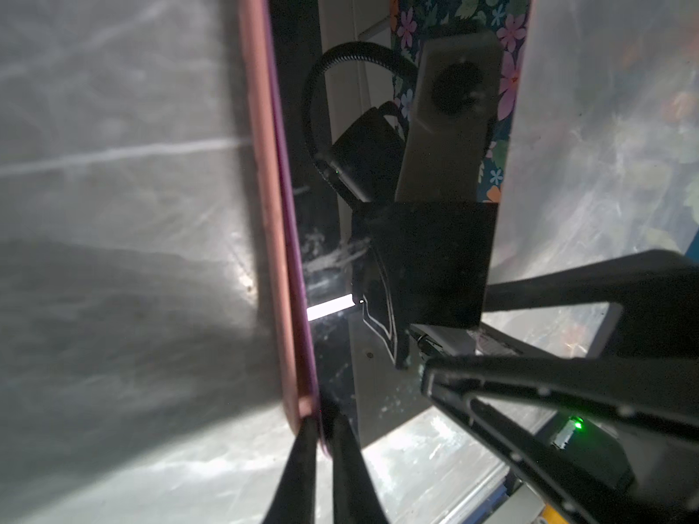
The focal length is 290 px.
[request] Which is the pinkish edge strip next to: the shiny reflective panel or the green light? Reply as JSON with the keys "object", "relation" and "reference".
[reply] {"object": "pinkish edge strip", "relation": "next to", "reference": "shiny reflective panel"}
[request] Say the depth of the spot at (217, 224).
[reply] 0.065m
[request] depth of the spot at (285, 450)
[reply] 0.111m
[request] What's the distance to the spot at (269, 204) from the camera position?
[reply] 0.069m
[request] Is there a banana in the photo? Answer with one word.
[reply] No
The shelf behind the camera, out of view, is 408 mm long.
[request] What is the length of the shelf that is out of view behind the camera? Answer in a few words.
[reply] 408 mm
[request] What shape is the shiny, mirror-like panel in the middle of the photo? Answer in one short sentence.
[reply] It is a flat, roughly rectangular panel.
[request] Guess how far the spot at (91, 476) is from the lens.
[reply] 0.069m
